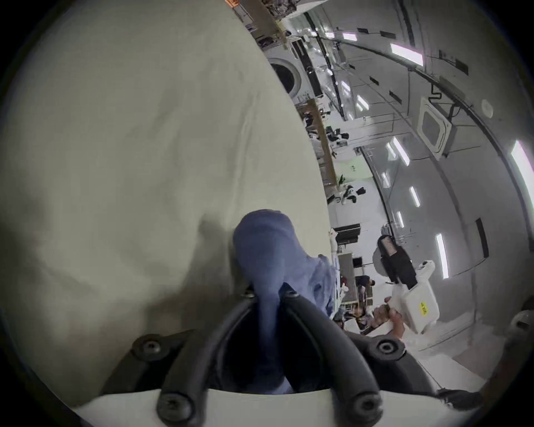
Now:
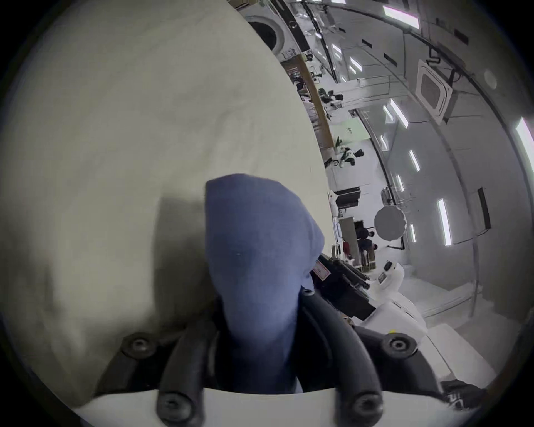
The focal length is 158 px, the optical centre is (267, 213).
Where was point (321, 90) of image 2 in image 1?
[329, 128]
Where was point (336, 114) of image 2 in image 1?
[342, 152]
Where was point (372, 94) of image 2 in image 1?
[377, 132]
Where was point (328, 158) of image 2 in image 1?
[330, 194]
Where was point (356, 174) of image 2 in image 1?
[358, 212]
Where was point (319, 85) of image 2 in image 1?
[327, 123]
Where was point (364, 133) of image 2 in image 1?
[367, 171]
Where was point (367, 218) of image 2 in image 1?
[366, 254]
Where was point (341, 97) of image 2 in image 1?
[347, 136]
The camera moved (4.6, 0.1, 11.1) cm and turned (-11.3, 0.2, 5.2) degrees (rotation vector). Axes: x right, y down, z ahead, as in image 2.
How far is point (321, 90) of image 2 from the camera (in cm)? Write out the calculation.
Same point in image 1: (329, 128)
Lens distortion: too large to triangulate
Depth by eye: about 390.8 cm
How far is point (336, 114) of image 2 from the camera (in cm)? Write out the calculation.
Same point in image 1: (342, 152)
Lens distortion: too large to triangulate
Depth by eye: about 537.6 cm
